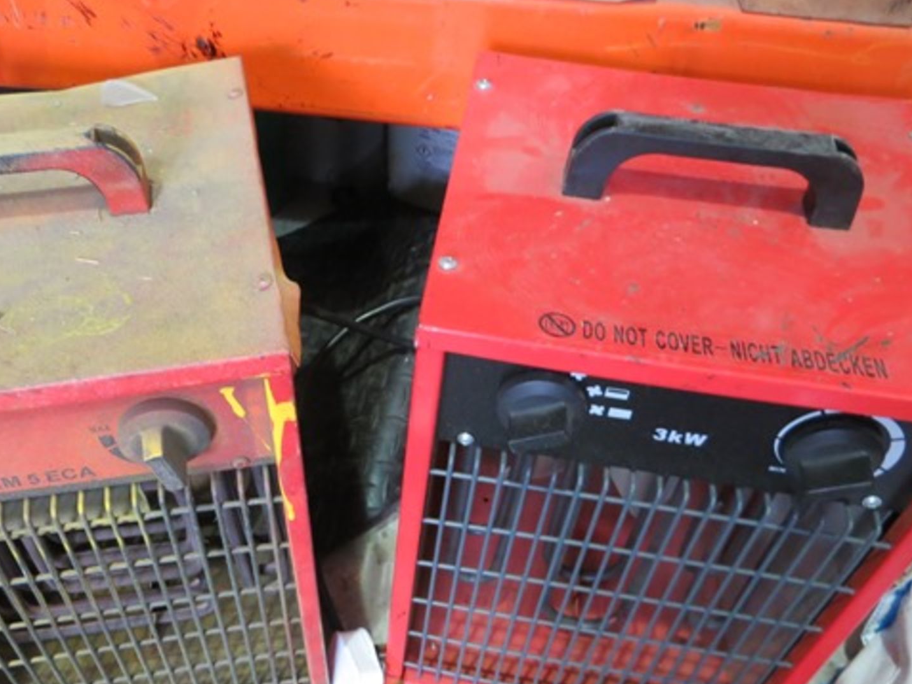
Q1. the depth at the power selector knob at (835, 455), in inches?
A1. 21.0 inches.

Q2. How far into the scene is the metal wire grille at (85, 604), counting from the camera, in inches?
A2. 27.5 inches.

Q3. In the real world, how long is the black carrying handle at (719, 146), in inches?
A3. 5.0 inches.

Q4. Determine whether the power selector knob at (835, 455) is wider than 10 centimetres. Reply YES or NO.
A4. NO.

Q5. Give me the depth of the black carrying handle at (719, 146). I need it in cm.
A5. 54.7 centimetres.

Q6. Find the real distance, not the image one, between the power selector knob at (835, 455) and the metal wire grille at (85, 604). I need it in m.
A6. 0.399 metres.

